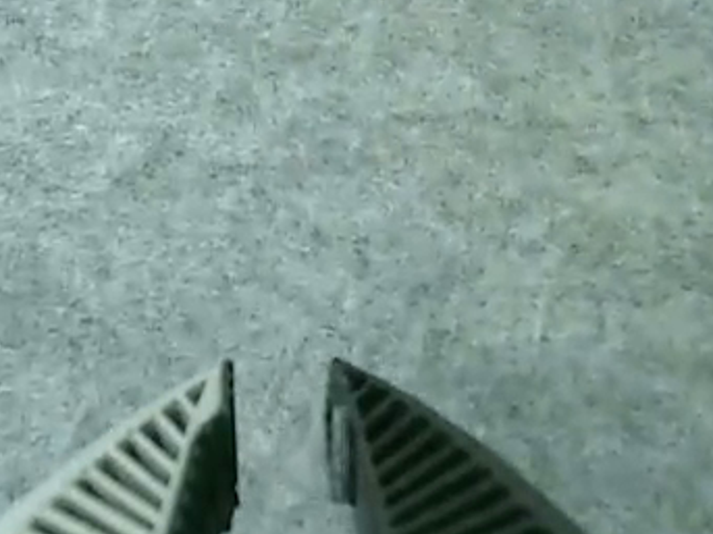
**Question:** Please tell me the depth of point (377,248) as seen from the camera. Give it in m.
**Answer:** 0.214 m

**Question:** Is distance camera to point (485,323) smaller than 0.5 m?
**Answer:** yes

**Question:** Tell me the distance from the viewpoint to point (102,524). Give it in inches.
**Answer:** 3.8 in

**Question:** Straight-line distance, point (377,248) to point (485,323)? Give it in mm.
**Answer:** 29 mm

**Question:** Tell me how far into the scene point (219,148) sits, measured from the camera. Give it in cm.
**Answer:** 22.2 cm

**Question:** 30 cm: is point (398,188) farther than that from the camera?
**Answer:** no

